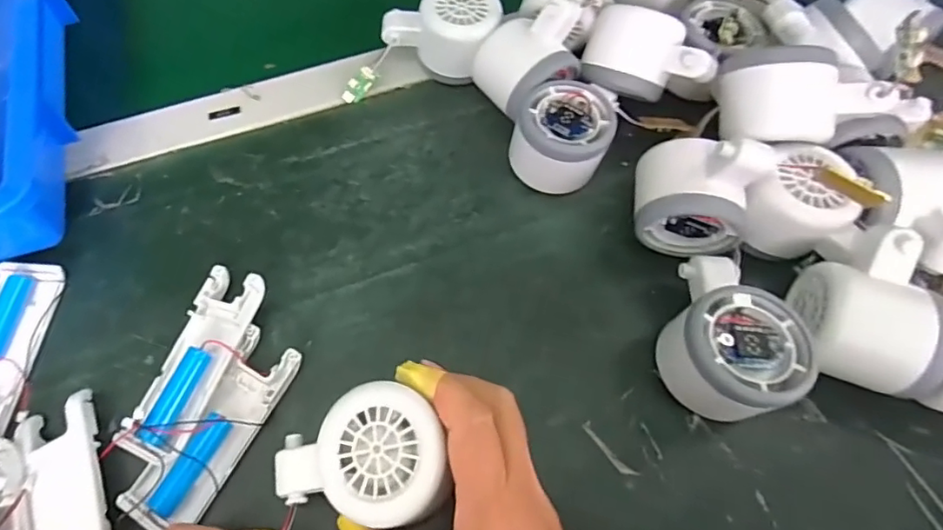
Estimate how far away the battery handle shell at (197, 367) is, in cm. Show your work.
Opposite edges: (226, 267), (121, 448)
Physical size ~ 11.6 cm
Apparent size = sqrt((226 - 121)**2 + (448 - 267)**2) = 209 px
Focal length ~ 550 px
Distance = focal length * physical size / apparent size = 550 * 11.6 / 209 = 30.5 cm
